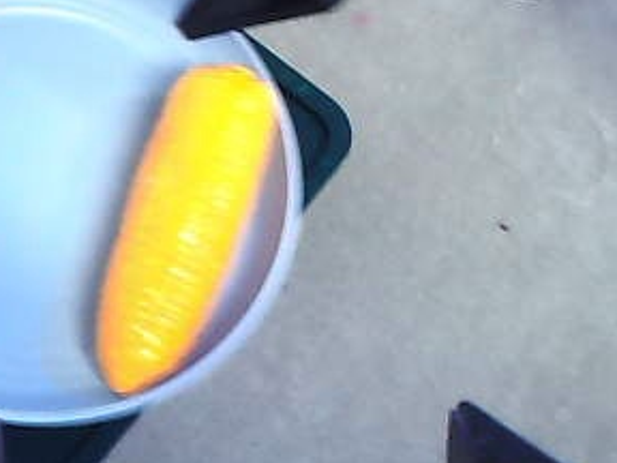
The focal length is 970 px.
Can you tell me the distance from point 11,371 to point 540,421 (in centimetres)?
24.4

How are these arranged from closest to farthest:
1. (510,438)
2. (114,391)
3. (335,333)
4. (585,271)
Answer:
(510,438), (114,391), (335,333), (585,271)

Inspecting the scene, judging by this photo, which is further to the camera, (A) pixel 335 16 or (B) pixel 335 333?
(A) pixel 335 16

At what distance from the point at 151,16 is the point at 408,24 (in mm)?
158

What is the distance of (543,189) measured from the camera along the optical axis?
521 millimetres

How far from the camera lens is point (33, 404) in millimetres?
381

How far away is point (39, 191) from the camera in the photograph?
16.45 inches

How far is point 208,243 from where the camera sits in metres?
0.404

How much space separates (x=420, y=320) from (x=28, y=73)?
8.57 inches

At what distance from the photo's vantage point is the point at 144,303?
39.0cm

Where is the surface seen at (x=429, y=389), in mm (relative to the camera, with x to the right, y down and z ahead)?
(56, 73, 461)

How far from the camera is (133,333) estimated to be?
1.271 ft

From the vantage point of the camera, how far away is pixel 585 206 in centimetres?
52.4

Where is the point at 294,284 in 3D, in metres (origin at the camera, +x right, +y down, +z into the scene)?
(-0.007, 0.025, 0.462)

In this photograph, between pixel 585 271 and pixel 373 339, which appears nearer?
pixel 373 339

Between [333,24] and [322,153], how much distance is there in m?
0.083

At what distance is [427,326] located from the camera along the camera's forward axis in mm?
473

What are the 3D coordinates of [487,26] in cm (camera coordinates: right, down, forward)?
(10.0, -11.5, 55.3)

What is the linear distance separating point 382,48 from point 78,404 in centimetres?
25.7

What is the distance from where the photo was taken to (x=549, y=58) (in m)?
0.555

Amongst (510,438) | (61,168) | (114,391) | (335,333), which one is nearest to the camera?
(510,438)

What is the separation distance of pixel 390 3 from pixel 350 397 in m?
0.225

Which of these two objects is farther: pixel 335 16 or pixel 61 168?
pixel 335 16
